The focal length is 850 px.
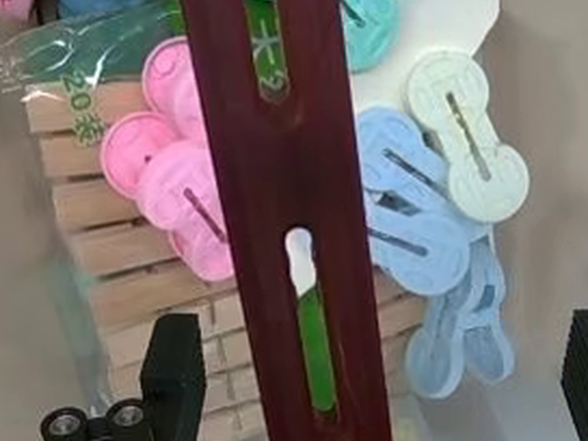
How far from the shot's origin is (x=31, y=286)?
12.05 inches

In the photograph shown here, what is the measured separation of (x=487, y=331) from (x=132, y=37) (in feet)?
0.498

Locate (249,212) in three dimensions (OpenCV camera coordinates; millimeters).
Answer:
(-5, -1, 108)

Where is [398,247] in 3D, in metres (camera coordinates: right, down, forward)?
(0.031, 0.008, 0.252)

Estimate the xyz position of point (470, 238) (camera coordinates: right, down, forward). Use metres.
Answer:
(0.054, 0.006, 0.258)

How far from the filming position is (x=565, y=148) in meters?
0.298

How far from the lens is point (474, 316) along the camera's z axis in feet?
0.925

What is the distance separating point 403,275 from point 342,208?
13.9 cm

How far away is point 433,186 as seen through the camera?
0.841ft

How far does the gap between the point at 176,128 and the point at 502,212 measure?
0.099 metres

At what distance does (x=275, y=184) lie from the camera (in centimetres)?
10.8

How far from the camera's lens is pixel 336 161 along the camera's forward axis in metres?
0.110

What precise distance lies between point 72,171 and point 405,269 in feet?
0.332

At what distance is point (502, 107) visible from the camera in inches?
11.35

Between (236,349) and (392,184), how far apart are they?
7.4 cm

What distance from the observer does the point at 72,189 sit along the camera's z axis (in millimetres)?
254

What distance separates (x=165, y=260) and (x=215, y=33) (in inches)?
6.52

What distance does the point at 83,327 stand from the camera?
31.6 centimetres
